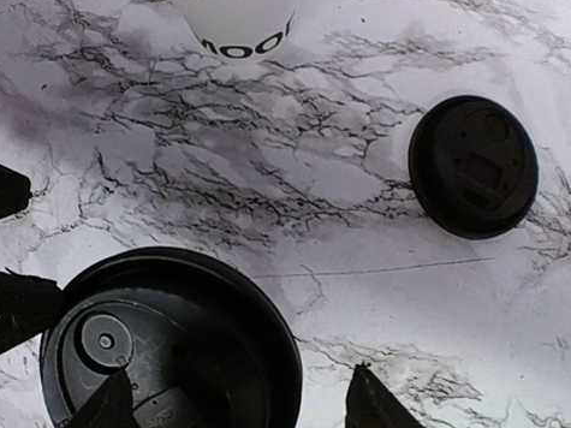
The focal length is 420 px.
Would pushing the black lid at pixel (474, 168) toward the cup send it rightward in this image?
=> No.
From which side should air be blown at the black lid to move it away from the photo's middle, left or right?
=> Left.
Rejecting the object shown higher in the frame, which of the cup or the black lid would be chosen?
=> The black lid.
